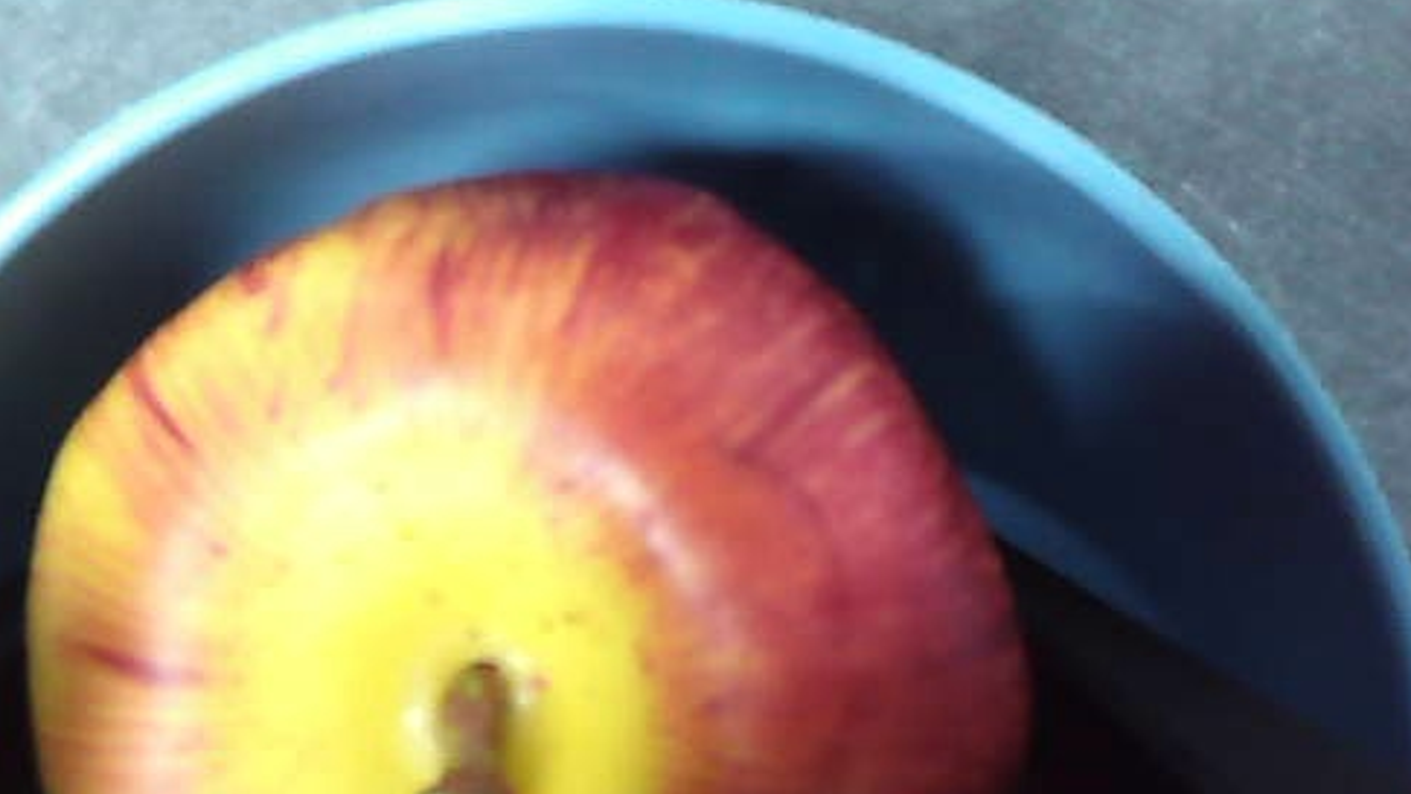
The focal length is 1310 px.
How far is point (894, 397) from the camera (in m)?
0.084
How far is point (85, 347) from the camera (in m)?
0.111
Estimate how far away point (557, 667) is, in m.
0.076
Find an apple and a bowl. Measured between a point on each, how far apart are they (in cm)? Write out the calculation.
Apple: at (516, 571), depth ≈ 7.7 cm
Bowl: at (1136, 426), depth ≈ 11.4 cm
Gap in the image plane ≈ 5.3 cm
Depth gap = 11.4 - 7.7 = 3.7 cm
Total distance = sqrt(gap in the image plane^2 + depth gap^2) = sqrt(5.3^2 + 3.7^2) = 6.5 cm
